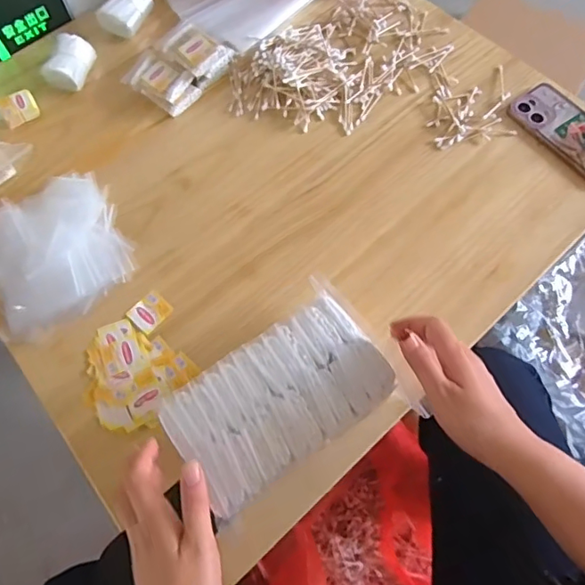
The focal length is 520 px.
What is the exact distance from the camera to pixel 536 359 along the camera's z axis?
0.953 metres

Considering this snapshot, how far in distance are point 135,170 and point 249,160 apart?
0.152 metres

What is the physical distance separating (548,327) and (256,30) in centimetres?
72.1

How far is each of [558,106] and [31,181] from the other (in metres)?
0.712

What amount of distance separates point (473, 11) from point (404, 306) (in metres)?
1.187

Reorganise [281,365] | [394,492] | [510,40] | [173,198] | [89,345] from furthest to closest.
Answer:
1. [510,40]
2. [394,492]
3. [173,198]
4. [89,345]
5. [281,365]

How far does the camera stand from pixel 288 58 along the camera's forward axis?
69.2 cm

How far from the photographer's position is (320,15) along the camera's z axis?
2.512ft

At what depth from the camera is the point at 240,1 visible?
30.33 inches

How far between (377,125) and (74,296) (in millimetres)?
445

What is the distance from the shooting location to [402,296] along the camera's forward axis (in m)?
0.615

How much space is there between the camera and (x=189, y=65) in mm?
687

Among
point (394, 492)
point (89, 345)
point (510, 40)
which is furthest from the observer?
point (510, 40)

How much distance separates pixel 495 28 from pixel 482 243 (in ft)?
3.512

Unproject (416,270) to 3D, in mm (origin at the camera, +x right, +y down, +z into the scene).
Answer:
(148, -28, 626)

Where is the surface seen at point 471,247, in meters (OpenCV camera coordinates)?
(0.216, -0.055, 0.630)

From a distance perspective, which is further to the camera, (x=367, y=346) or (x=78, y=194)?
(x=78, y=194)

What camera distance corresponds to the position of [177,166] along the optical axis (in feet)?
2.250

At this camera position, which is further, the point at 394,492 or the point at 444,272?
the point at 394,492

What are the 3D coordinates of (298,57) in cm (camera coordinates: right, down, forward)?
(0.9, -32.8, 69.8)

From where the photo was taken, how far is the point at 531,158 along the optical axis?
2.175ft

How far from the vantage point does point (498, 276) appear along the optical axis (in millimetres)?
616

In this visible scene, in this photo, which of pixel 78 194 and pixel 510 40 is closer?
pixel 78 194
